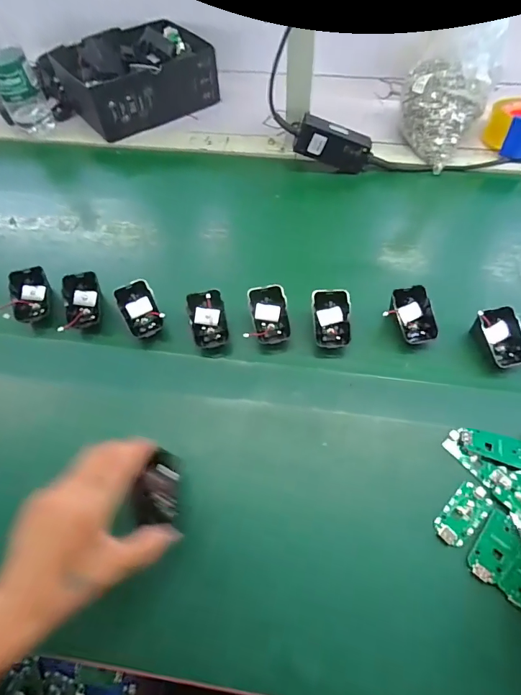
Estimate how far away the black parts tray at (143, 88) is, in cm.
73.1
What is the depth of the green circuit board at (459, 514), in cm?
38.1
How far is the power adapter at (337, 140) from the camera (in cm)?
62.2
